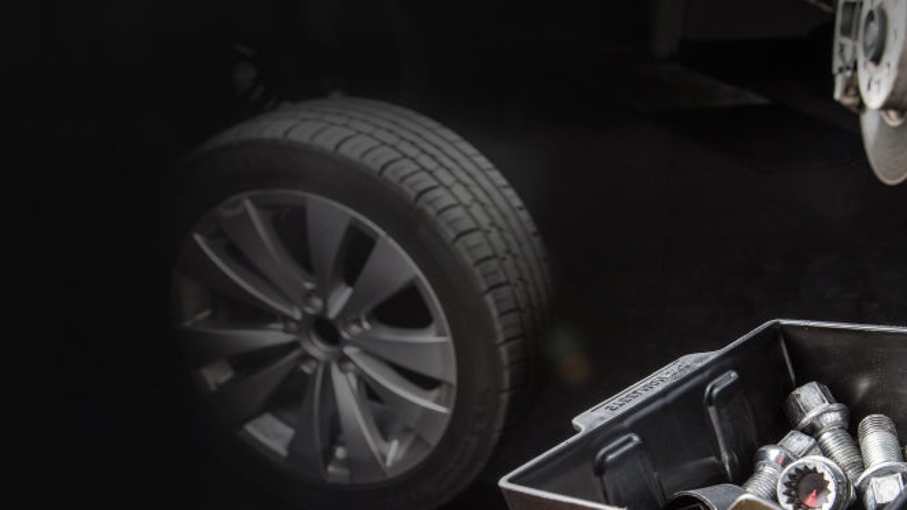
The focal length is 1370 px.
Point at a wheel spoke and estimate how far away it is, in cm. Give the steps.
Location: (233, 278)
Endpoints: (185, 250), (297, 316)
Apparent size = √((297 - 185)² + (316 - 250)²) = 130 px
Real size ≈ 19.5 cm
Distance from the camera = focal length · real size / apparent size = 1370 · 19.5 / 130 = 205.5 cm
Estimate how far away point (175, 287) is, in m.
2.10
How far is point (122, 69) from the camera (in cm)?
232.5
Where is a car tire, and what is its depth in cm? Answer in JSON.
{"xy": [352, 306], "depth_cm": 199.5}
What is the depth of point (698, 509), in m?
1.45
